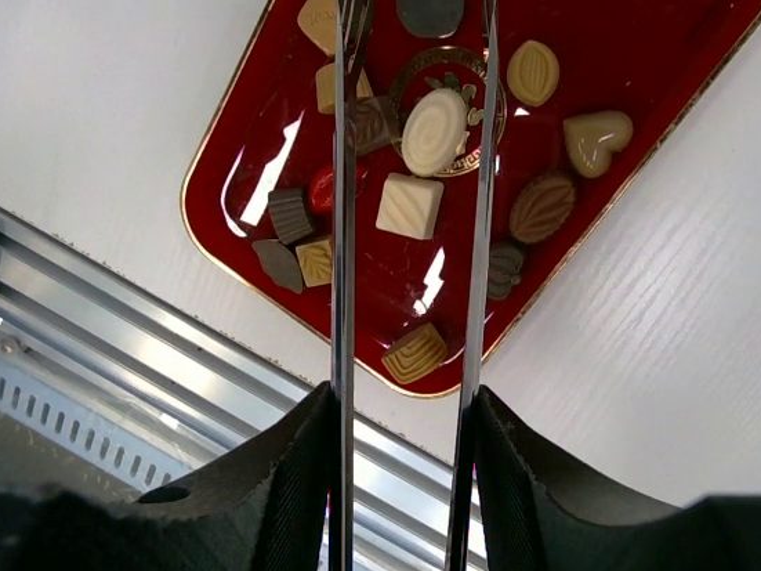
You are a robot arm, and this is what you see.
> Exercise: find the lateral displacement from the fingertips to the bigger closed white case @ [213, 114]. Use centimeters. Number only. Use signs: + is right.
bigger closed white case not visible
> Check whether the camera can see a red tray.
yes
